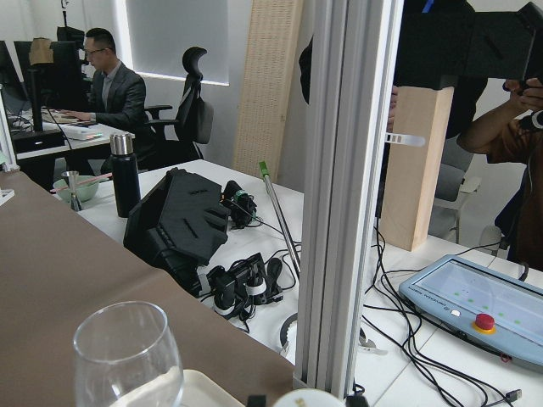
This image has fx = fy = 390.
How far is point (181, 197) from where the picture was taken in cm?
86.0
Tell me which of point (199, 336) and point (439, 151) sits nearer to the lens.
point (199, 336)
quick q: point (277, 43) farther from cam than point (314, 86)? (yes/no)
yes
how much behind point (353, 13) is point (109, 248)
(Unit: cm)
48.5
